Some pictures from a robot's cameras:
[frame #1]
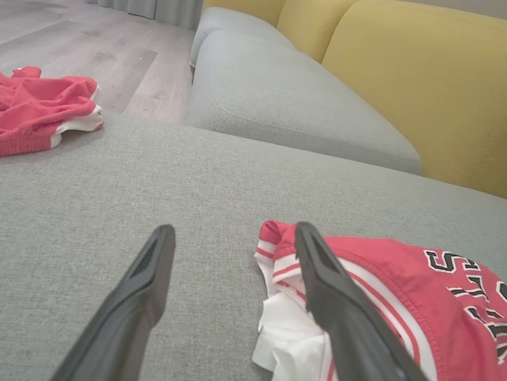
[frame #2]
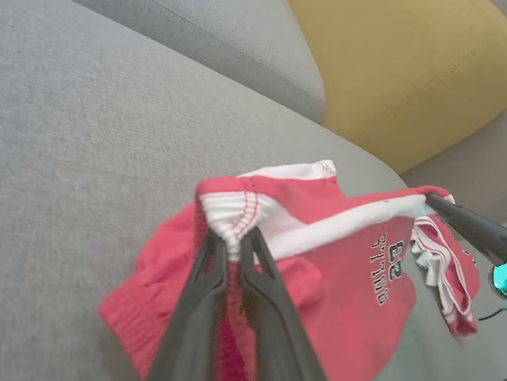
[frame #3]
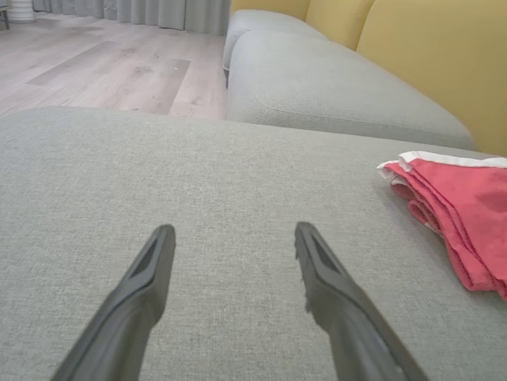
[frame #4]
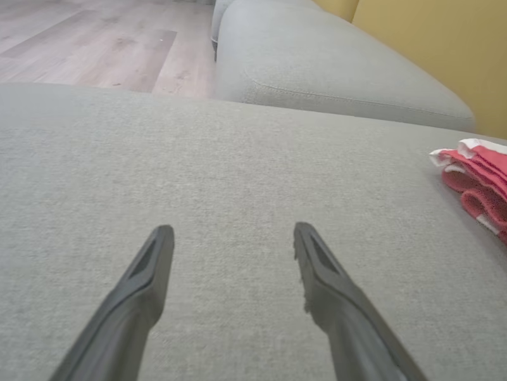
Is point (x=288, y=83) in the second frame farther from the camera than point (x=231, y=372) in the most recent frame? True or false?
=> True
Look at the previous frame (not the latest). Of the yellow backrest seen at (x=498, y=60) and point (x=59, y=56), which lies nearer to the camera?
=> The yellow backrest seen at (x=498, y=60)
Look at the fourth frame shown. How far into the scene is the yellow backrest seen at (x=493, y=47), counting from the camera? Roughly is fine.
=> Approx. 75cm
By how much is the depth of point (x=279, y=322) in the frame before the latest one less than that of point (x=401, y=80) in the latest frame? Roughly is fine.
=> 53cm
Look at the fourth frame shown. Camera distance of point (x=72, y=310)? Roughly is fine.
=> Approx. 15cm
